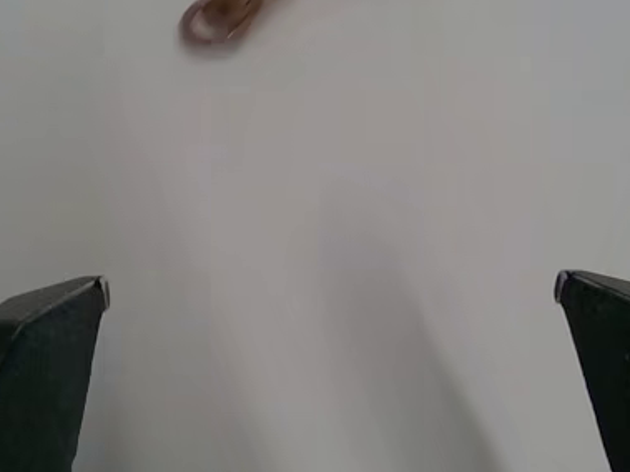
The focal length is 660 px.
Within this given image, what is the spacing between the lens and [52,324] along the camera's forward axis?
3.18 inches

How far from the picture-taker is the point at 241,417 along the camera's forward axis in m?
0.142

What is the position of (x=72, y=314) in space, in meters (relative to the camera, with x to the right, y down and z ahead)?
(-0.033, 0.011, 0.088)

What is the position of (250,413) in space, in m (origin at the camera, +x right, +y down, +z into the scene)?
(-0.014, 0.038, 0.143)

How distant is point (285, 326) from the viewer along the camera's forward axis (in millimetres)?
153

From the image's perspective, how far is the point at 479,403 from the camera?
5.53 inches

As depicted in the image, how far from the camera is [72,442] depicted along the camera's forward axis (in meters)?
0.087

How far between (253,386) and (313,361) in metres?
0.014

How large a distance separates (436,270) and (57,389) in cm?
9.8

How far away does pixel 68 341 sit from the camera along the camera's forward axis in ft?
0.281

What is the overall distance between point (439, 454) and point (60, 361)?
0.084 m

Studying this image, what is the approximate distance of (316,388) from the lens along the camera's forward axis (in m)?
0.146

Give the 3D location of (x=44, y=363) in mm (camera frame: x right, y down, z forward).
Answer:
(-32, 15, 78)

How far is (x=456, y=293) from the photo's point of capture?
6.05 inches

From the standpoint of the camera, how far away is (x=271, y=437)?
0.140 m
